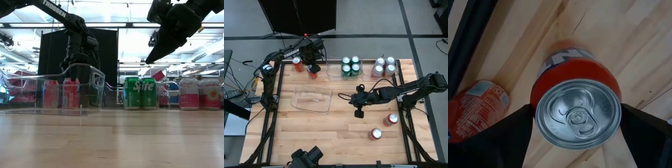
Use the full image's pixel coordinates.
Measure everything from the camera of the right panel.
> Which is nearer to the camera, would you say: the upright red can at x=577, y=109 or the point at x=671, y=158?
The point at x=671, y=158
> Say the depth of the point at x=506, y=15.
7.1 inches
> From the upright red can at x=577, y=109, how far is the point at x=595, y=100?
0.5 inches
